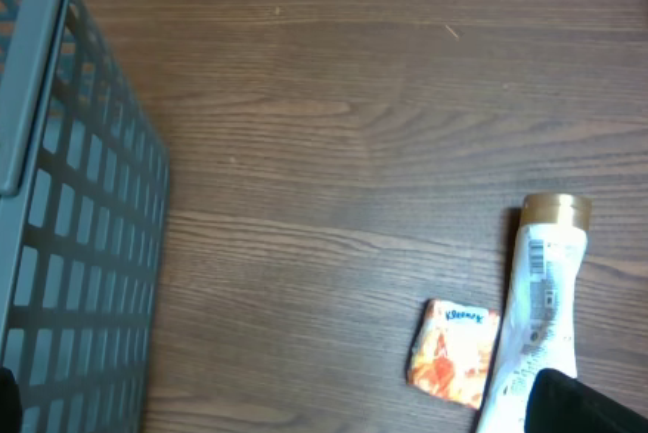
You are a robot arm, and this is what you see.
sideways move to the gold cap: right: 221 mm
the gold cap approach depth from the gripper tips: 260 mm
